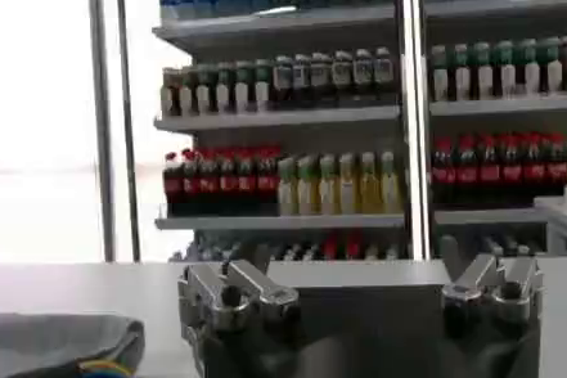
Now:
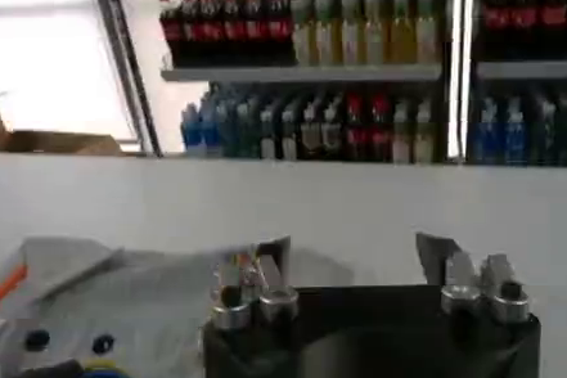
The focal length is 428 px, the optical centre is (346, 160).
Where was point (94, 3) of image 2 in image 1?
[96, 167]
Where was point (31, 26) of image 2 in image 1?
[28, 185]
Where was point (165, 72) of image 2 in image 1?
[159, 221]
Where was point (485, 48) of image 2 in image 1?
[439, 200]
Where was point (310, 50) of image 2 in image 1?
[292, 201]
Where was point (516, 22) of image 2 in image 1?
[461, 179]
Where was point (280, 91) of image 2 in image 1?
[263, 240]
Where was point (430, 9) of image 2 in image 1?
[392, 169]
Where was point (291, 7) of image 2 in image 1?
[278, 166]
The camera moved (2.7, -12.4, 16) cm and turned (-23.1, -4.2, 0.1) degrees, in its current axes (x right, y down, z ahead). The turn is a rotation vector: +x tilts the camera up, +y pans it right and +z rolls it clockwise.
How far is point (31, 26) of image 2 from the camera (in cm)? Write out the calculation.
Match in image 1: (28, 185)
Lens distortion: small
Corrected for the turn = (28, 185) rotated by (23.1, 4.2, -0.1) degrees = (58, 10)
Parallax in x = 58 − 31 = 27 px
Pixels from centre = 58 − 346 = -288 px
Depth = (focal length × move right − pixels from centre × move ahead) / parallax = (428 × 2.7 − (-288) × 16) / 27 = (1155.6 − (-4608)) / 27 = 5763.6 / 27 = 213.5 cm
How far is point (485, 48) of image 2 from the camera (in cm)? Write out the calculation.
Match in image 1: (439, 200)
Lens distortion: small
Corrected for the turn = (439, 200) rotated by (23.1, 4.2, -0.1) degrees = (478, 22)
Parallax in y = 22 − 48 = -26 px
Pixels from centre = 22 − 160 = -138 px
Depth = (focal length × move down − pixels from centre × move ahead) / parallax = (428 × (-12.4) − (-138) × 16) / (-26) = (-5307.2 − (-2208)) / (-26) = -3099.2 / (-26) = 119.2 cm
